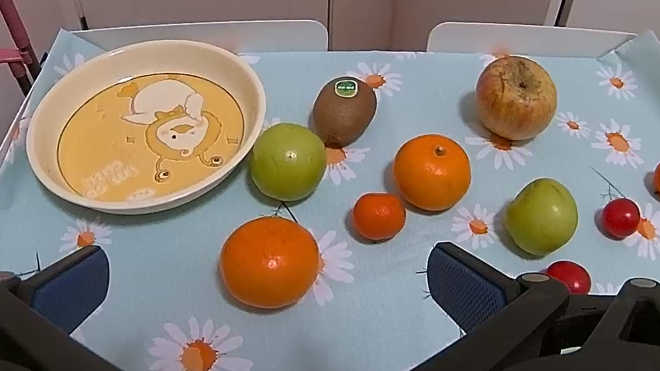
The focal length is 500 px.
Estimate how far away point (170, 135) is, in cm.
41.0
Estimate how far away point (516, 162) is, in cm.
38.0
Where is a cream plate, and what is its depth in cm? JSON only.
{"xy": [46, 115], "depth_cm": 40.3}
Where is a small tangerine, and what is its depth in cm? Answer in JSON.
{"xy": [379, 216], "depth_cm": 31.8}
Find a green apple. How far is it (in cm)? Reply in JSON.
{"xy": [288, 162], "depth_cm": 33.6}
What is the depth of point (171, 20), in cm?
146.2
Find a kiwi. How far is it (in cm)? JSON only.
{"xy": [344, 110], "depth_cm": 38.7}
